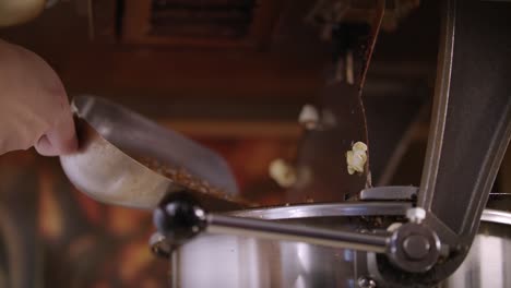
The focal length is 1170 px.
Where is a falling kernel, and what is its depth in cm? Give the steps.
Position in the image: (356, 158)
Edge pixels: (353, 174), (360, 142)
Apparent span = sqrt((360 - 353)^2 + (174 - 142)^2) = 33 px
Actual span ≈ 2.7 cm
Depth = focal length * actual span / apparent span = 1170 * 2.7 / 33 = 95.7 cm
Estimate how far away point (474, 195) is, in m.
0.862
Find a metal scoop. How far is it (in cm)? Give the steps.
Position in the image: (126, 151)
Edge pixels: (80, 140), (237, 190)
Apparent span = sqrt((237 - 80)^2 + (190 - 140)^2) = 165 px
Actual span ≈ 14.7 cm
Depth = focal length * actual span / apparent span = 1170 * 14.7 / 165 = 104.2 cm
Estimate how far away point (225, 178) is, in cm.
117.0
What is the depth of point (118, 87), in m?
1.371
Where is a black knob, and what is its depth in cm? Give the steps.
Position in the image: (179, 217)
Edge pixels: (157, 206), (203, 229)
Apparent span = sqrt((203 - 157)^2 + (229 - 206)^2) = 51 px
Actual span ≈ 3.4 cm
Depth = focal length * actual span / apparent span = 1170 * 3.4 / 51 = 78.0 cm
